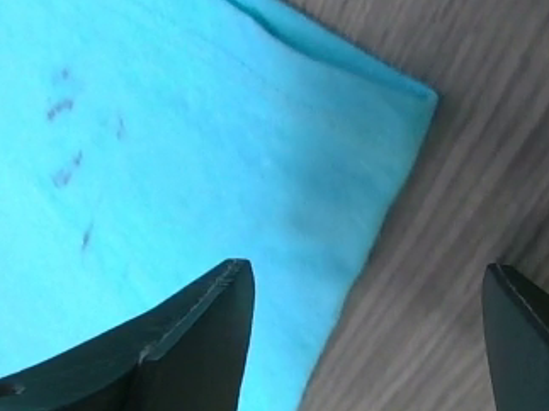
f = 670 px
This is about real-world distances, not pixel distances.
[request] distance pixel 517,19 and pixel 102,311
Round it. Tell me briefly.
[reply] roughly 7 inches
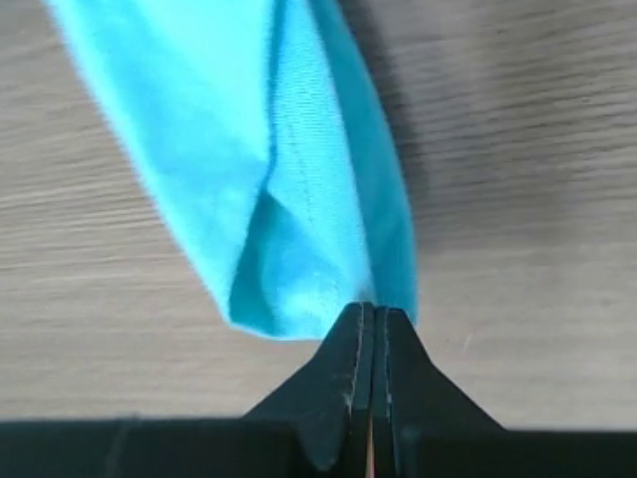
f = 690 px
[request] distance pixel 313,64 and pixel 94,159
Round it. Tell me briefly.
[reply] roughly 4 inches
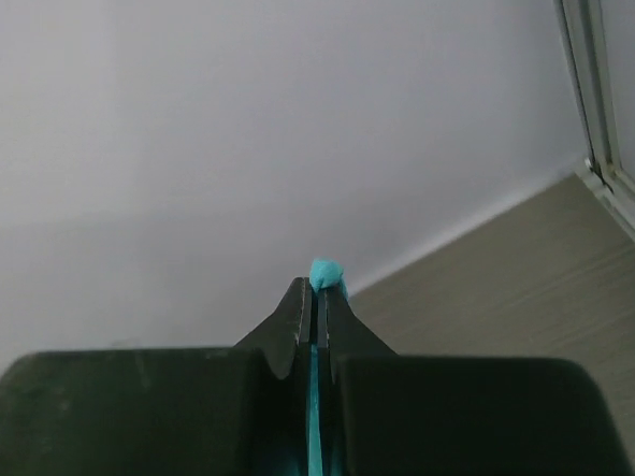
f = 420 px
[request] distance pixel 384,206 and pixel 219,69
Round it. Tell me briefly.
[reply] roughly 12 inches
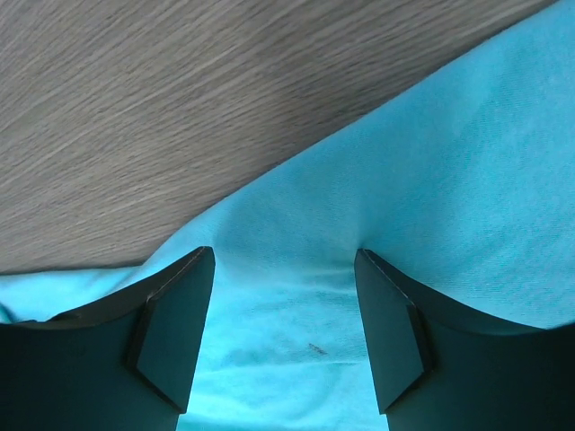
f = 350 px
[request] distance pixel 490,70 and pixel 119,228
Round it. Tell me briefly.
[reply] roughly 8 inches
